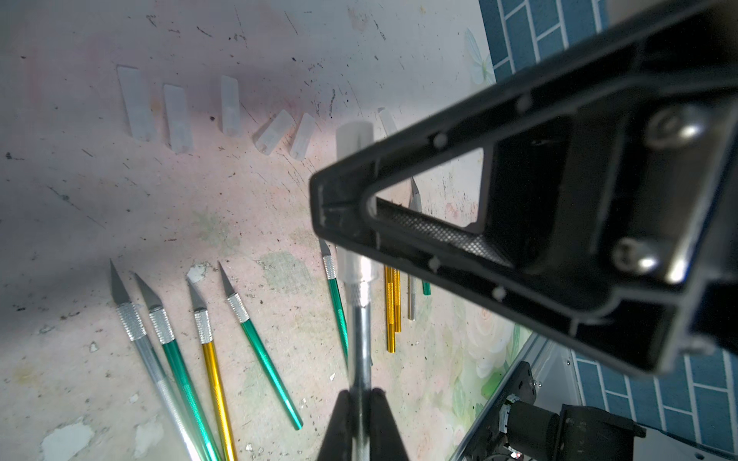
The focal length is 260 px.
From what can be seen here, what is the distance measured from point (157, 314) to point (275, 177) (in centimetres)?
11.7

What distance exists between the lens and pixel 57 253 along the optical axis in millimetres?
136

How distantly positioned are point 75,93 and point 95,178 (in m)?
0.045

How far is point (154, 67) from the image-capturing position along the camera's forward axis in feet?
0.546

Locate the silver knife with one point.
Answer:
(361, 327)

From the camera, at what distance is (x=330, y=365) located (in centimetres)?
22.9

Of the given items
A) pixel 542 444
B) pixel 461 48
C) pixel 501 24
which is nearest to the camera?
pixel 542 444

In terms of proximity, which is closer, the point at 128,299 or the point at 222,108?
the point at 128,299

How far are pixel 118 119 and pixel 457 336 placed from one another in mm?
381

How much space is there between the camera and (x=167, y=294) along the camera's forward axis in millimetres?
163

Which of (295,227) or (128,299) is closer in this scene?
(128,299)

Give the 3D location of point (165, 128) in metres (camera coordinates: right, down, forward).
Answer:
(-0.127, -0.071, 0.168)

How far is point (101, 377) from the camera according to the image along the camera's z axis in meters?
0.143

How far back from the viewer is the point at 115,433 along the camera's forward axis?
145mm

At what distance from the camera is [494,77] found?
0.469 meters

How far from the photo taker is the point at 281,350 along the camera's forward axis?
0.670ft

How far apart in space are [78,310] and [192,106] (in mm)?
133

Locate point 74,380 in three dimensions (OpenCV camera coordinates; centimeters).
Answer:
(-15.3, 6.7, 13.7)
